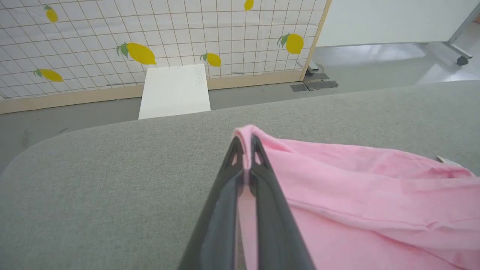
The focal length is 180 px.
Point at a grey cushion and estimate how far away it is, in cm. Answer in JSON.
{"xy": [105, 186], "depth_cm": 21.3}
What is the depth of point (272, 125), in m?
0.282
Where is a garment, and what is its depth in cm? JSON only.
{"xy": [384, 203], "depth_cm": 19.9}
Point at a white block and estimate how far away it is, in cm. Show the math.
Pixel: (175, 90)
Opposite edges: (143, 94), (206, 86)
Apparent size = sqrt((206 - 143)^2 + (94 - 86)^2) = 64 px
Real size ≈ 21.8 cm
Depth = focal length * real size / apparent size = 180 * 21.8 / 64 = 61.3 cm
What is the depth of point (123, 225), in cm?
18.7
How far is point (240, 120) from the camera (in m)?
0.288
